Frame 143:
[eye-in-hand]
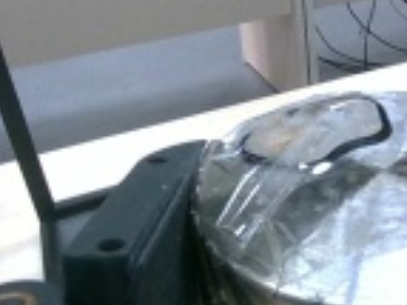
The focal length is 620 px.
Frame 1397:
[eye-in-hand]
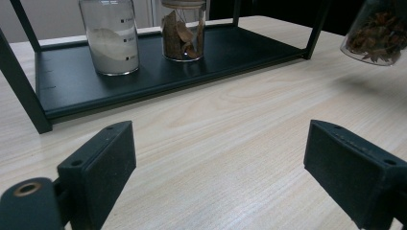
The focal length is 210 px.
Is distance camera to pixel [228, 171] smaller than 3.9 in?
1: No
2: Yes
1
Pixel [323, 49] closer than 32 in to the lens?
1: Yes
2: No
1
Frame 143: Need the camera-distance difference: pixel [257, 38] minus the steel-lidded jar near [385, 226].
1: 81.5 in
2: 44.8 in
1
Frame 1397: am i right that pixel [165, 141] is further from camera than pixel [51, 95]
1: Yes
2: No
2
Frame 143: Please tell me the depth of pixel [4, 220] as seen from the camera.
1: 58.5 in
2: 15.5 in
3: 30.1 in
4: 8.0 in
2
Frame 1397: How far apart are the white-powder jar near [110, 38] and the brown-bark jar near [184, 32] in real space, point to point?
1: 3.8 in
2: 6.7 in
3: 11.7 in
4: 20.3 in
1
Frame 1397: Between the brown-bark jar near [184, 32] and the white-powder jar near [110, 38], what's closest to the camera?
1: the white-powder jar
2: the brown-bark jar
1
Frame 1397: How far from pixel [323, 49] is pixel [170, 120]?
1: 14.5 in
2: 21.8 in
1
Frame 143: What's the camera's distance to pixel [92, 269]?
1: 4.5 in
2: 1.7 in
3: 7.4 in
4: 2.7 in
4
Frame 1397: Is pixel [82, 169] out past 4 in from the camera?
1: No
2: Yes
1
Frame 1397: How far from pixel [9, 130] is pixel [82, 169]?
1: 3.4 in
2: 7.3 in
2
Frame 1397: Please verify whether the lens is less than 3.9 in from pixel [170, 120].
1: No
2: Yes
1
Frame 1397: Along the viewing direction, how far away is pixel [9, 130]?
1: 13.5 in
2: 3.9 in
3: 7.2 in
3
